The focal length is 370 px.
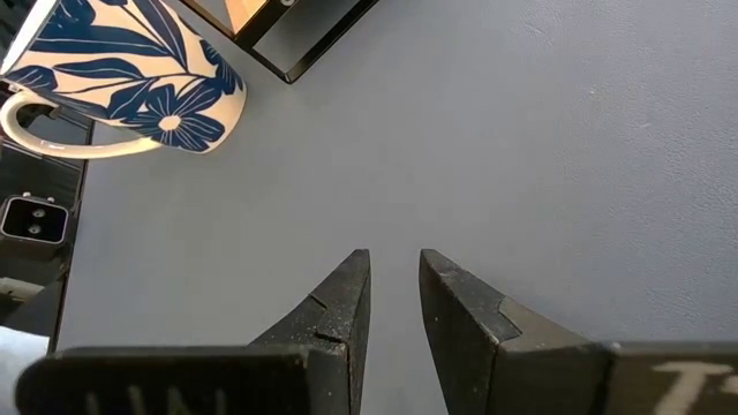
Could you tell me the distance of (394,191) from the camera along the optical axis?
0.172m

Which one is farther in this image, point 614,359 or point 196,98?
point 196,98

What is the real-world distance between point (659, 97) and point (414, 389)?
13.1 cm

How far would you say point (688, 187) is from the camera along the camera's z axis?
0.363 feet

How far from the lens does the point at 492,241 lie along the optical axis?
139mm

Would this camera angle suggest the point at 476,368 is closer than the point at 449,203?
Yes

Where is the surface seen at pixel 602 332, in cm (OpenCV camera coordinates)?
(7.0, 3.8, 11.0)

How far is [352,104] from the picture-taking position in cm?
20.9

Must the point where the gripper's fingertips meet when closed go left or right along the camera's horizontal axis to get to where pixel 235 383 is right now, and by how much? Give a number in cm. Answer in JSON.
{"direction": "left", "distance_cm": 2.3}

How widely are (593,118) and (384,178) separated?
0.087 meters

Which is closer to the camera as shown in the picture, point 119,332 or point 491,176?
point 491,176

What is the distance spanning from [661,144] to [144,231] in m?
0.332

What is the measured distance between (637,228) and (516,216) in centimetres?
3.7

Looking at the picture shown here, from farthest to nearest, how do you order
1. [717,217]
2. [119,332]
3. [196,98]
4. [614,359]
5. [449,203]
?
[119,332], [196,98], [449,203], [717,217], [614,359]

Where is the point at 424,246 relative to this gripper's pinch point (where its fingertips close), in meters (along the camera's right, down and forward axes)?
(0.013, -0.002, 0.045)

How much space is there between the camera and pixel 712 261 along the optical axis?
102 mm

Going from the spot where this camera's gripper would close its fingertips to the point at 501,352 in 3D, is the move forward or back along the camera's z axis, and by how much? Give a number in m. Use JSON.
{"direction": "back", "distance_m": 0.049}

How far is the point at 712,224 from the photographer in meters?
0.105

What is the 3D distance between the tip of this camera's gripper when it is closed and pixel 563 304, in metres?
0.054

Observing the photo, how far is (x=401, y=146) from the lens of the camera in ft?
0.586

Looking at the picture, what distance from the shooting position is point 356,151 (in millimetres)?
195

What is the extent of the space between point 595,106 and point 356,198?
0.346 ft

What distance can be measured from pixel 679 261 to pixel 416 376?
91 mm

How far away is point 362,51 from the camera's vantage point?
8.66 inches

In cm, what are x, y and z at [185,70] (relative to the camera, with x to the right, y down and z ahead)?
(-11.1, -8.1, 22.6)

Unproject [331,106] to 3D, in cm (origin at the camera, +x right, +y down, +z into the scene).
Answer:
(-2.1, -5.8, 21.9)

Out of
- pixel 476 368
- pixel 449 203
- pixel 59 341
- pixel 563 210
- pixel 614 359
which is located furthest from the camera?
pixel 59 341
